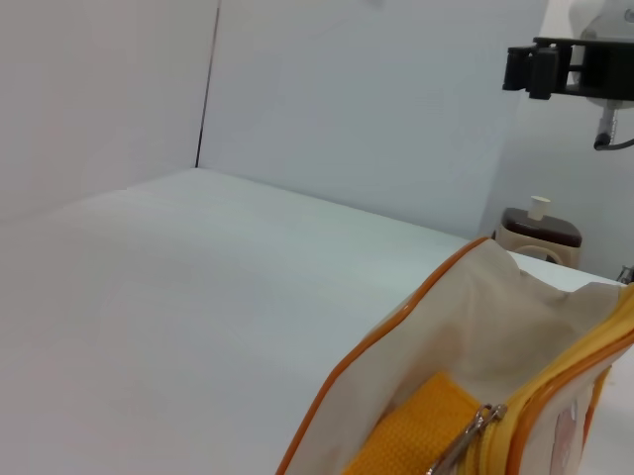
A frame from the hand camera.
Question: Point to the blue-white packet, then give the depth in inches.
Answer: can't see any blue-white packet

Question: Give a pixel on a white cap, and its distance along the optical axis in inches.
Answer: [538, 209], 94.0 inches

